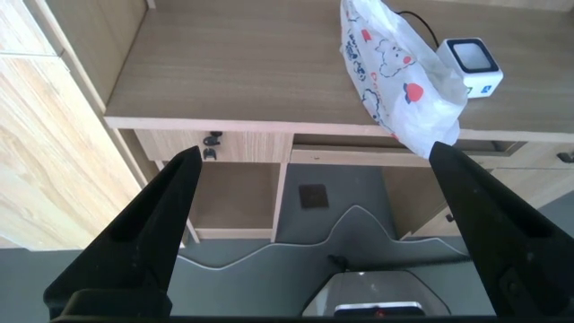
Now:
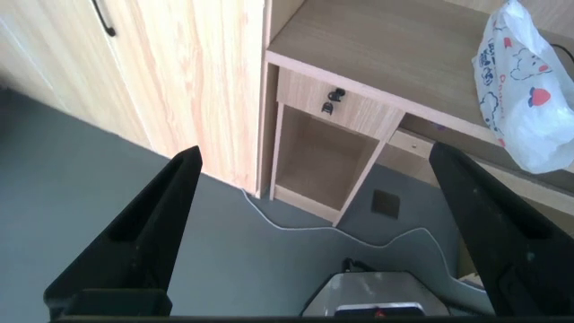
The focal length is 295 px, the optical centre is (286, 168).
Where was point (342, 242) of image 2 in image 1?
[287, 254]
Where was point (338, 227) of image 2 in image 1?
[277, 241]
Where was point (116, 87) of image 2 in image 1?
out of view
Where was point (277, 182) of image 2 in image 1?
[196, 226]
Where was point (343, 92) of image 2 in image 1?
[219, 133]
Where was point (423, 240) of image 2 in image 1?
[358, 218]
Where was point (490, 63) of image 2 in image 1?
[357, 56]
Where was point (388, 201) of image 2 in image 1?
[315, 192]
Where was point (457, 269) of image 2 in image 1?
[395, 230]
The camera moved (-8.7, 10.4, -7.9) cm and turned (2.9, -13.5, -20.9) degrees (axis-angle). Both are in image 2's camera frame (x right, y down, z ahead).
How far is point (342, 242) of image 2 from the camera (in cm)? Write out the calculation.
Match in image 1: (287, 254)
Lens distortion: small
Corrected for the turn = (287, 254) rotated by (-2.9, 13.5, 20.9) degrees = (322, 279)
Parallax in y = 279 - 242 = 37 px
Pixels from centre = 279 - 168 = 111 px
Depth = (focal length * move down - pixels from centre * move ahead) / parallax = (295 * 10.4 - 111 * (-7.9)) / 37 = (3068 - (-876.9)) / 37 = 3944.9 / 37 = 106.6 cm
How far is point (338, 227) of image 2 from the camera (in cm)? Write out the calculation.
Match in image 1: (277, 241)
Lens distortion: small
Corrected for the turn = (277, 241) rotated by (-2.9, 13.5, 20.9) degrees = (317, 262)
Parallax in y = 262 - 227 = 35 px
Pixels from centre = 262 - 168 = 94 px
Depth = (focal length * move down - pixels from centre * move ahead) / parallax = (295 * 10.4 - 94 * (-7.9)) / 35 = (3068 - (-742.6)) / 35 = 3810.6 / 35 = 108.9 cm
